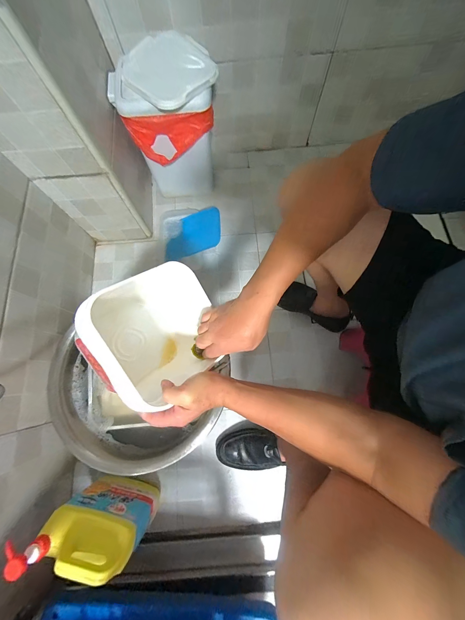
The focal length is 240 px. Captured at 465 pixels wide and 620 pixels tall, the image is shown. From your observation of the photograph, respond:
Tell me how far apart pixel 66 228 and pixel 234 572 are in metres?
1.057

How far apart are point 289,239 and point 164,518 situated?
2.572 feet

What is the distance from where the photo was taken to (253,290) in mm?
362

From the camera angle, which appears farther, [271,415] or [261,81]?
[261,81]

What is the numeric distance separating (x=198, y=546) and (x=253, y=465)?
0.242m

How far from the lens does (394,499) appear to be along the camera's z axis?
0.892 feet

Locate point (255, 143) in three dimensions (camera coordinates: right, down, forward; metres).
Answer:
(0.093, -0.663, 0.942)

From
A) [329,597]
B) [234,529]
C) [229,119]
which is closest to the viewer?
[329,597]

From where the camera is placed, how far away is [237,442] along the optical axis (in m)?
0.661

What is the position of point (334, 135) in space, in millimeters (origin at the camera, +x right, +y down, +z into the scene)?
(413, -705, 955)

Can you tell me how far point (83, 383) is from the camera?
25.61 inches

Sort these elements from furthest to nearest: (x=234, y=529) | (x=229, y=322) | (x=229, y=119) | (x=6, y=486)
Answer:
1. (x=229, y=119)
2. (x=234, y=529)
3. (x=6, y=486)
4. (x=229, y=322)

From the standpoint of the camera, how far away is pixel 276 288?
0.349 metres

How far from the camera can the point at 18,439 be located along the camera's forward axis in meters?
0.521

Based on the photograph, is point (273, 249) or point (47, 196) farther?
point (47, 196)

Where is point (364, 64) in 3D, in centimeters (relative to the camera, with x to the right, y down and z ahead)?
(40.9, -75.7, 72.9)

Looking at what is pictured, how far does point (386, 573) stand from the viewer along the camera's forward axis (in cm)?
22.5

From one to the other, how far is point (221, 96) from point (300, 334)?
826 millimetres

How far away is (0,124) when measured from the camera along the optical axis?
1.568 feet

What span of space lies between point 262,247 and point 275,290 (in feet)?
1.781

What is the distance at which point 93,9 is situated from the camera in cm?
59.0

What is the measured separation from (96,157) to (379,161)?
1.976 ft

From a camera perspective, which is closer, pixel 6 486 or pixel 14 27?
pixel 14 27
